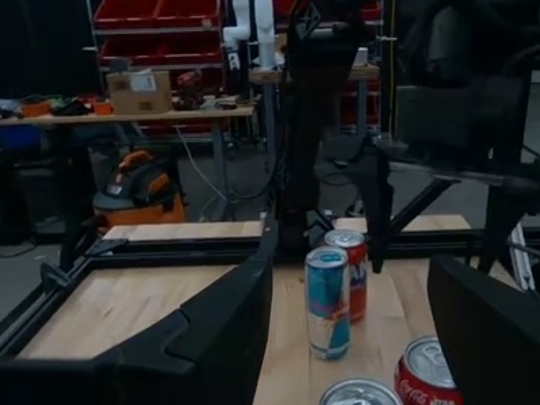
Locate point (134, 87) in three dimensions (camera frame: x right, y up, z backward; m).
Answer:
(-0.792, 0.681, -2.675)

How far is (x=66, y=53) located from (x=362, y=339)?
388.4 centimetres

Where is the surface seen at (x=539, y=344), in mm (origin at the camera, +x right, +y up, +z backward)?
(39, -21, -60)

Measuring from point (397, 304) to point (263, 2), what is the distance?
209.1cm

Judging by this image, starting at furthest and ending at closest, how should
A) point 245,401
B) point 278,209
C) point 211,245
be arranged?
1. point 211,245
2. point 278,209
3. point 245,401

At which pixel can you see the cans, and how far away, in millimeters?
(328,301), 513 millimeters

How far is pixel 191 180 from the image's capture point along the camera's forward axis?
354.0cm

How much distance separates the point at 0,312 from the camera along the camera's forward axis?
2.22 metres

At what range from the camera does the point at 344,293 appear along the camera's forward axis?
1.701 ft

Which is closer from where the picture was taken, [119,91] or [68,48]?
[119,91]

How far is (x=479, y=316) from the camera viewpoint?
77 millimetres

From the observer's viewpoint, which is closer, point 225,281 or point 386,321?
point 225,281

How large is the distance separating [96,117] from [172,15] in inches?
53.21

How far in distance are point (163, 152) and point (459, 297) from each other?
2.60 metres

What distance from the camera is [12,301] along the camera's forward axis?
2306 millimetres

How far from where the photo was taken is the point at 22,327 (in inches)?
25.41

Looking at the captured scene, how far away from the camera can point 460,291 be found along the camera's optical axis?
0.09m

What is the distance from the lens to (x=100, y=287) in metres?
0.76
